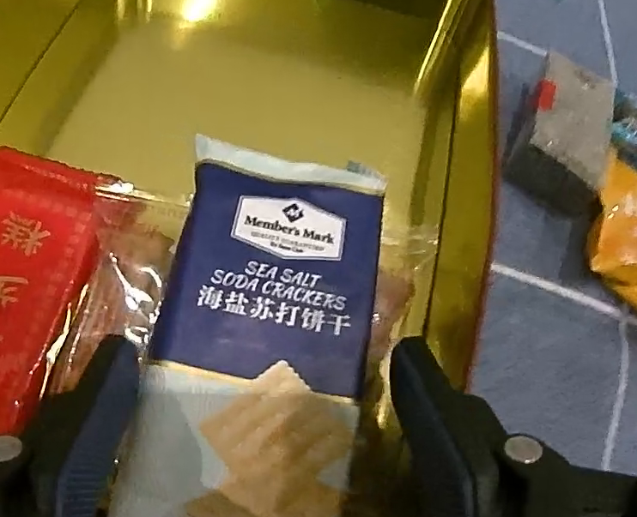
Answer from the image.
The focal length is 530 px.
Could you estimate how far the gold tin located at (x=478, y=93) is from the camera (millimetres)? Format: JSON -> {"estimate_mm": 166}
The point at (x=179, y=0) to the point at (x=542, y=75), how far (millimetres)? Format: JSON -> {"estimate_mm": 163}
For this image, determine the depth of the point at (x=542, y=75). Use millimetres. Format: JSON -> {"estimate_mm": 198}
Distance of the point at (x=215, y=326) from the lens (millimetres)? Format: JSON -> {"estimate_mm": 126}
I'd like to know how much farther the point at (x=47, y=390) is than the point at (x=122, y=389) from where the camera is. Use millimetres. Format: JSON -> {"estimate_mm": 37}
